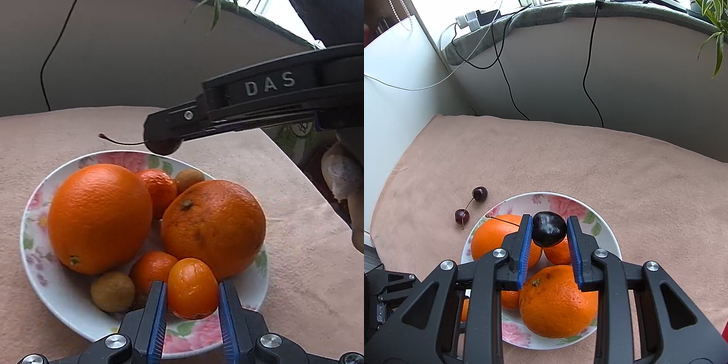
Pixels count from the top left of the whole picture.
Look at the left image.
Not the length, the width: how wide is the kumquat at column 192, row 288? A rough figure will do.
23mm
